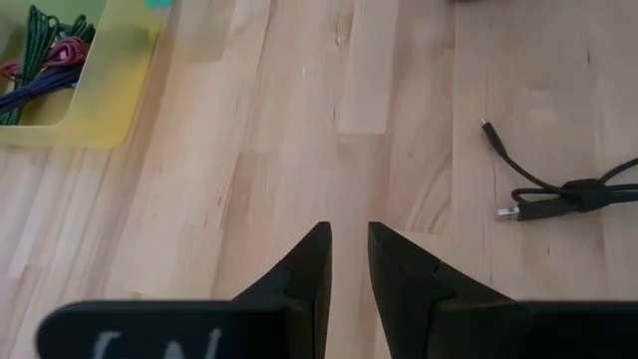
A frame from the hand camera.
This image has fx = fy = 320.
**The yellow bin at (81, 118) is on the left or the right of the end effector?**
Left

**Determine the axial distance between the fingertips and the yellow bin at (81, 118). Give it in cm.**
20.3cm

